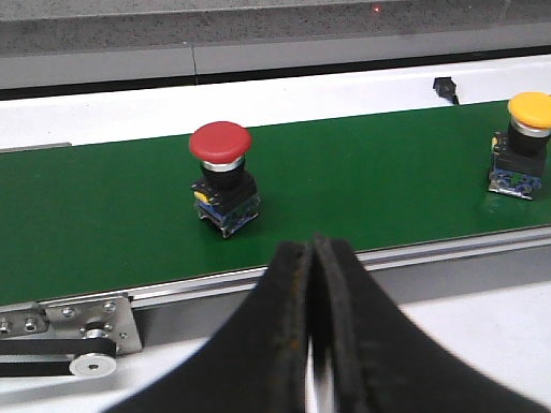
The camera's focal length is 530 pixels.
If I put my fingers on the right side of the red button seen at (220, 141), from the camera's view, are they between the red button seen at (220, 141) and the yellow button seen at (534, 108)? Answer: yes
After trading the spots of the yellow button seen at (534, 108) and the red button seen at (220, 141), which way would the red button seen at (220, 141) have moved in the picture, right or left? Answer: right
